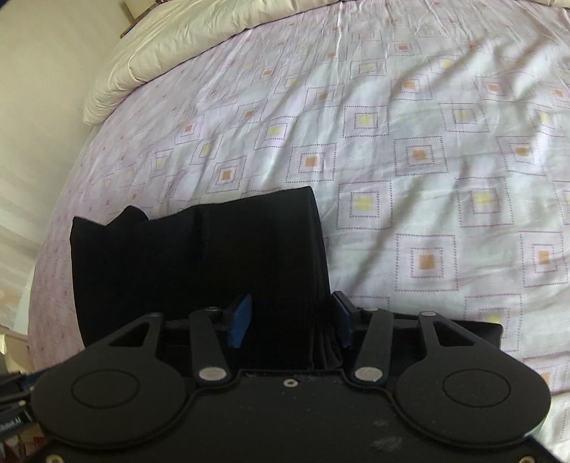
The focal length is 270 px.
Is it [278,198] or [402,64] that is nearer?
[278,198]

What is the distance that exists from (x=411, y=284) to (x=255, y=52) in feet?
1.31

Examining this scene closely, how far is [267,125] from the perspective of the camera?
0.831 feet

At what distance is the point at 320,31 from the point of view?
30.9 cm

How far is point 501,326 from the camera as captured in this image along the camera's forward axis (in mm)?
110

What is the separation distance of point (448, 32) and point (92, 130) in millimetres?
1711

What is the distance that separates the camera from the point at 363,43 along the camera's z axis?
0.26 metres

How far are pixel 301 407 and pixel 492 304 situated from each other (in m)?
0.14

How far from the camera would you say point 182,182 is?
276 mm

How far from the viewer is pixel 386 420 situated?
0.135ft

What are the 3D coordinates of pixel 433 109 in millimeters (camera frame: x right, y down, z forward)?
(121, -107, 188)

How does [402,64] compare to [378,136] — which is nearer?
[378,136]

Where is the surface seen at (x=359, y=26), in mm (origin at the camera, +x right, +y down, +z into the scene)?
(94, -289, 279)

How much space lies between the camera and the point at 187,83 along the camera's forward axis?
407 millimetres

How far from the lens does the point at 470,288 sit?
0.439 ft

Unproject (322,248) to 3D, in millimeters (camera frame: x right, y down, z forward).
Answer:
(19, 9, 163)

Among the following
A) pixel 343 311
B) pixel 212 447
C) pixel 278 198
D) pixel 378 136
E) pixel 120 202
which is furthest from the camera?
pixel 120 202

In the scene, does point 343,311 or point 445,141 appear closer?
point 343,311

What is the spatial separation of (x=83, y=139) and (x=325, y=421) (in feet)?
5.67

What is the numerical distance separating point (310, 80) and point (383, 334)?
27.1 cm

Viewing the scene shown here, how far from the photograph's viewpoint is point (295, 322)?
0.14 metres

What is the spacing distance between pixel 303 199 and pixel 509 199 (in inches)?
5.78

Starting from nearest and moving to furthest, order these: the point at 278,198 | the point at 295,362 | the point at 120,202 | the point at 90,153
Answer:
the point at 295,362
the point at 278,198
the point at 120,202
the point at 90,153
